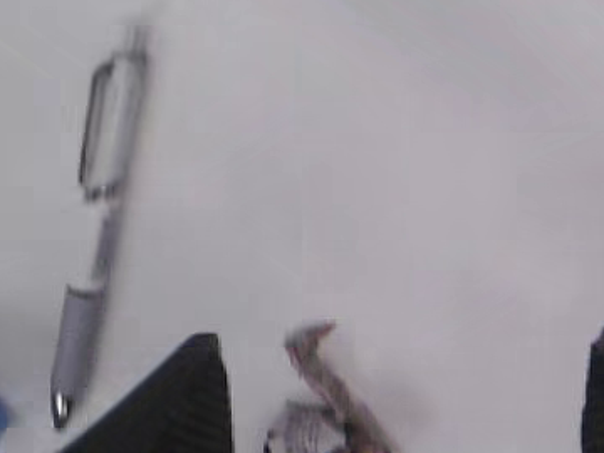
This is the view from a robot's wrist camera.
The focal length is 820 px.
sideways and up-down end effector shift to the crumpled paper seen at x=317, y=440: Left 1.1 inches / down 5.0 inches.
